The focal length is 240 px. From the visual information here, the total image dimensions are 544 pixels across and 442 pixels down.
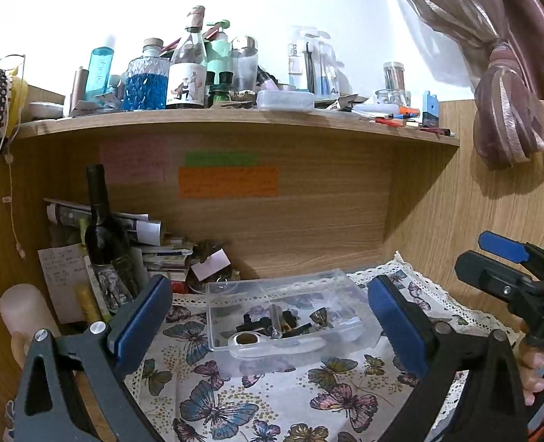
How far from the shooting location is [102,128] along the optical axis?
0.215 m

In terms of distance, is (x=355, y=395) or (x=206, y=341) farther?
(x=206, y=341)

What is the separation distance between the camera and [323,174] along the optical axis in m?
0.522

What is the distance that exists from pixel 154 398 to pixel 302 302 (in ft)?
1.089

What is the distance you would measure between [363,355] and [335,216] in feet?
1.102

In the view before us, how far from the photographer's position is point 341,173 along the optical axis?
0.533 m

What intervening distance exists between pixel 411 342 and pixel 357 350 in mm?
318

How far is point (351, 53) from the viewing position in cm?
46.8

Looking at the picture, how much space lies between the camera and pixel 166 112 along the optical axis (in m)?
0.221

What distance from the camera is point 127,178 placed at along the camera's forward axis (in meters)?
0.414

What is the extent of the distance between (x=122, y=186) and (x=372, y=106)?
0.493 meters

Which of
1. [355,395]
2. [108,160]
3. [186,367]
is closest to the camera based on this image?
[355,395]

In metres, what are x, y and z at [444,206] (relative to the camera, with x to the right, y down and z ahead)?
(0.367, -0.027, 0.410)

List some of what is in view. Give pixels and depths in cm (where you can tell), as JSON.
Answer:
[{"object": "wooden shelf", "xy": [232, 118], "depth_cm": 24.3}, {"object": "dark wine bottle", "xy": [104, 231], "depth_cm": 26.9}, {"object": "clear plastic box", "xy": [286, 312]}, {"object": "butterfly-print cloth", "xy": [255, 405], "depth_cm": 23.7}, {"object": "curtain", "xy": [510, 87]}]

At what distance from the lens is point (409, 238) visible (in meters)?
0.519

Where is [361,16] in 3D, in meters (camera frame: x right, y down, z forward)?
(0.248, -0.557, 0.434)

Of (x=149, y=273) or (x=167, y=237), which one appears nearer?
(x=149, y=273)

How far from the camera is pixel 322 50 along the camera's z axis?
1.304 feet
